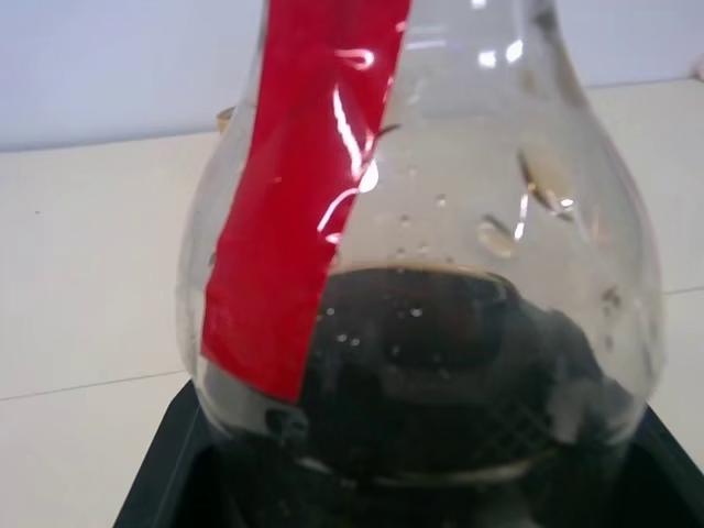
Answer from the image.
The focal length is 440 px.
From where the picture was taken, the surface at (140, 377) is about 199 mm away.
The camera is separated from the surface at (204, 470) by 62 mm.
In this image, the depth of the surface at (424, 367) is roughly 84 mm.
The camera sees the surface at (647, 441) at a depth of 66 mm.
The surface at (666, 474) is at a depth of 62 mm.
